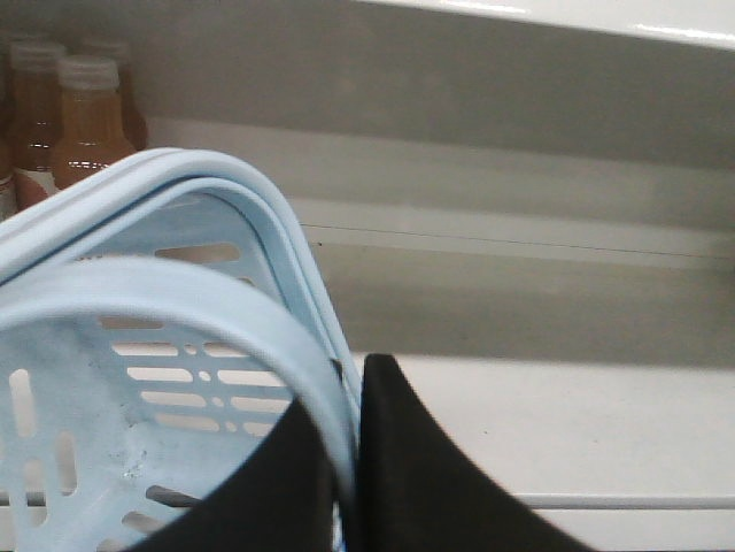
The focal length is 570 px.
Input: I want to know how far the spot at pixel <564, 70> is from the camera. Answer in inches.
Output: 22.2 inches
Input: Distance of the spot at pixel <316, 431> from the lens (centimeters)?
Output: 9.6 centimeters
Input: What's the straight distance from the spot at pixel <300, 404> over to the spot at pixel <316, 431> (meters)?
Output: 0.012 meters
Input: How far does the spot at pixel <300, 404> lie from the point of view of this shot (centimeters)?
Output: 10.7 centimeters
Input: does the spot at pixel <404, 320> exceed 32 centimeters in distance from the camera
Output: yes
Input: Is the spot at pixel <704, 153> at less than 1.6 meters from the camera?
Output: yes
